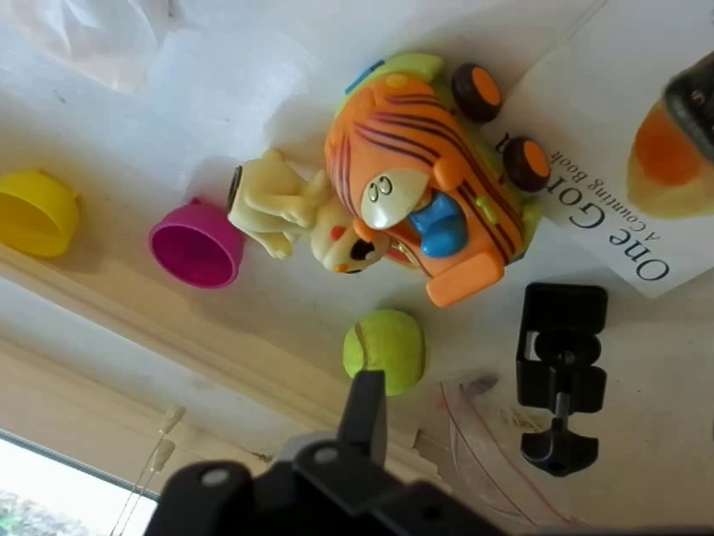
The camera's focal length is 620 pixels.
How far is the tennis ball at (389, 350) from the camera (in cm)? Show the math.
Physical span ~ 5.9 cm
Endpoints: (348, 331), (425, 367)
Span in pixels = sqrt((425 - 348)**2 + (367 - 331)**2) = 85 px
Depth = focal length * physical span / span in pixels = 620 * 5.9 / 85 = 43.0 cm
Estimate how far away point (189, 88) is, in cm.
34.7
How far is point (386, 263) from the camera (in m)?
0.426
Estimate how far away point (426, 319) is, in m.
0.463
